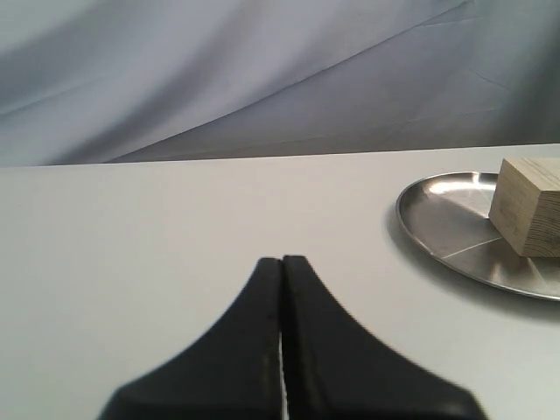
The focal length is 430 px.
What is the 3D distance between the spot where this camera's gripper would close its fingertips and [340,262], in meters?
0.34

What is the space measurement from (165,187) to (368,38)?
63.0 centimetres

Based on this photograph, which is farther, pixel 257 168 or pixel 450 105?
pixel 450 105

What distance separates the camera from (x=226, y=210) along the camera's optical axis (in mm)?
547

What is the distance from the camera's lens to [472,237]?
18.98 inches

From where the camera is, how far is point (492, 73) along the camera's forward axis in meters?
1.06

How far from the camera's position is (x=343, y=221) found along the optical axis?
1.694ft

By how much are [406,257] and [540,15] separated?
87.2 cm

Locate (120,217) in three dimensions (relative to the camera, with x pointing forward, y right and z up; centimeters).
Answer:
(54.1, -19.8, -3.4)

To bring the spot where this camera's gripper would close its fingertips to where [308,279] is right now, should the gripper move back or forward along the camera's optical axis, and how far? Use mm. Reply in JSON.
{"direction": "back", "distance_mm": 21}

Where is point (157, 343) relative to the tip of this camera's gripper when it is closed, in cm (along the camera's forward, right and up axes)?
(24.0, -10.2, -9.5)

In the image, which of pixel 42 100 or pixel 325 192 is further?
pixel 42 100

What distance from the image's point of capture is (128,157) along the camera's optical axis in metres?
1.07

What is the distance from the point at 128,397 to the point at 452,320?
0.37 m

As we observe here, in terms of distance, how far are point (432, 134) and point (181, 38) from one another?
2.171ft

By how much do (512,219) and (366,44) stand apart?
0.65 metres

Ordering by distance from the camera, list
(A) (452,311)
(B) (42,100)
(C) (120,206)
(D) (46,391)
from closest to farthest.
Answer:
(D) (46,391) < (A) (452,311) < (C) (120,206) < (B) (42,100)

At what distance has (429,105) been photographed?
1083mm

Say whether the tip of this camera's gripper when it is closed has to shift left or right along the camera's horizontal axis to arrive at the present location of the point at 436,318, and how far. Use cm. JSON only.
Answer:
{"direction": "right", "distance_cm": 13.5}

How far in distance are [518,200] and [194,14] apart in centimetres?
74.5

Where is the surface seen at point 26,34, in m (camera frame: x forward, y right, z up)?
(0.919, -0.532, 0.329)

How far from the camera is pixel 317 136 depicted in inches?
42.95

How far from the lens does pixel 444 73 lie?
3.444 feet

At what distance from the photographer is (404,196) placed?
1.760ft

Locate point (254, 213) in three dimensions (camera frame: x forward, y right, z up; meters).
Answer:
(0.540, -0.031, -0.028)

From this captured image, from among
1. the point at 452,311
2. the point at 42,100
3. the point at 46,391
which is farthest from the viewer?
the point at 42,100

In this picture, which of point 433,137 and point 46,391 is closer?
point 46,391
